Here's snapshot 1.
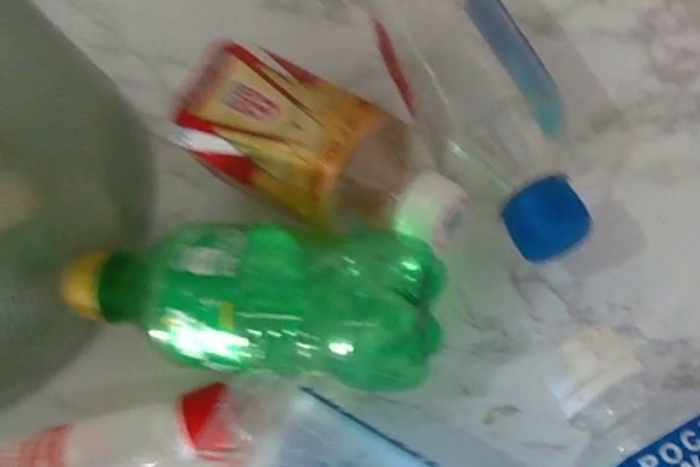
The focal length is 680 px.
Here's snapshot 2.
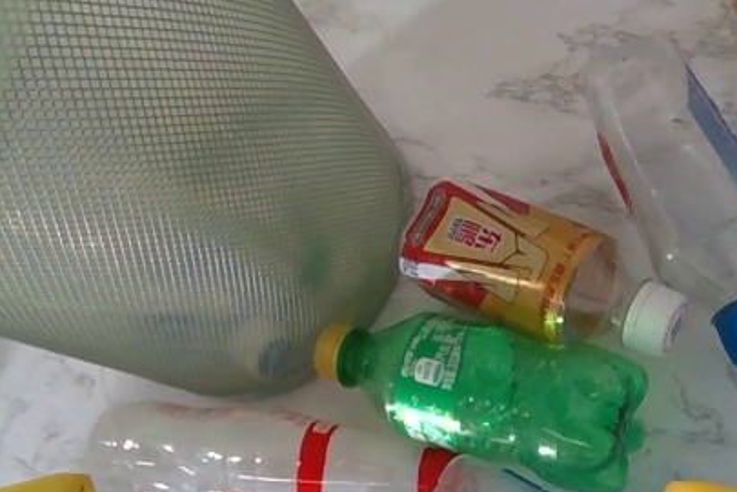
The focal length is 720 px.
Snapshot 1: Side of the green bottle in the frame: left.
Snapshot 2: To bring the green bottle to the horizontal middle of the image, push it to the left.
